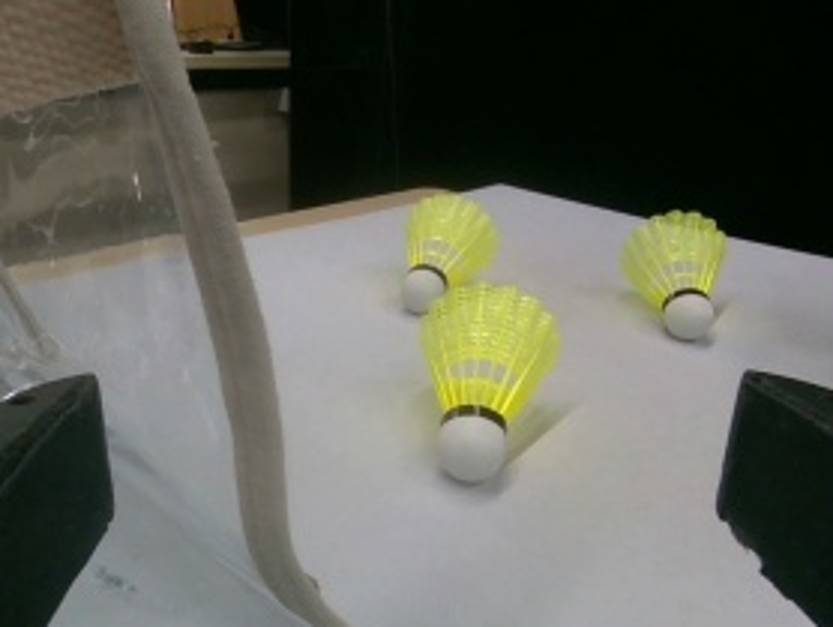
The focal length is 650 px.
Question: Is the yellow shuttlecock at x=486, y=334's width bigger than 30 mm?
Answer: Yes.

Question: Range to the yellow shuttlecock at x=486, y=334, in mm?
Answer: That's 272 mm.

